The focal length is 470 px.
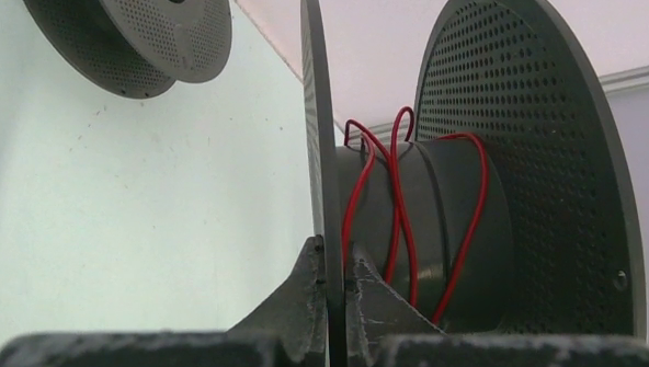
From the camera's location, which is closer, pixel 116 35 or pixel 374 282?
pixel 374 282

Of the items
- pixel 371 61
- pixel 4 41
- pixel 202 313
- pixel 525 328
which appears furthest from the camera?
pixel 371 61

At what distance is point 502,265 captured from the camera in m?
0.15

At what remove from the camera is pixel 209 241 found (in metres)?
0.52

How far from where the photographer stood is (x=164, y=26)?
1.330 ft

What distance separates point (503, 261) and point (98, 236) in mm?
335

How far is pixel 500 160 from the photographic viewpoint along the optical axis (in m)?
0.16

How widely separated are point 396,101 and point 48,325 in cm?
76.8

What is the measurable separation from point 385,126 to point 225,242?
593mm

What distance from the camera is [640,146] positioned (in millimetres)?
840

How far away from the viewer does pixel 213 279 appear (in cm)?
51.2

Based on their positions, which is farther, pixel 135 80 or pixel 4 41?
pixel 135 80

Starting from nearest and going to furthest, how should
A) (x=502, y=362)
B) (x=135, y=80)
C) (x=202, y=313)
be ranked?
(x=502, y=362), (x=135, y=80), (x=202, y=313)

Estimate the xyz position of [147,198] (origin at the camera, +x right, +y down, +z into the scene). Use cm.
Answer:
(-16.3, 1.4, 44.2)

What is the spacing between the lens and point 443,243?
0.16m

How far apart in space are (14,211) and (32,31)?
0.458ft

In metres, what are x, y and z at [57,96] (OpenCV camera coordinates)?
(-0.206, -0.067, 0.373)

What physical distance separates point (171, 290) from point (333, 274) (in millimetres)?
384

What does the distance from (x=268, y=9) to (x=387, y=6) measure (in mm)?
182

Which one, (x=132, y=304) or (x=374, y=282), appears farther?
(x=132, y=304)

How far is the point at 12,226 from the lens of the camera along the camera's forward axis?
0.32 m

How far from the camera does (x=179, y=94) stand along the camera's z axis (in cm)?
51.4

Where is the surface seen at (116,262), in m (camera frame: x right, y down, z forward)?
(-0.172, 0.066, 0.396)
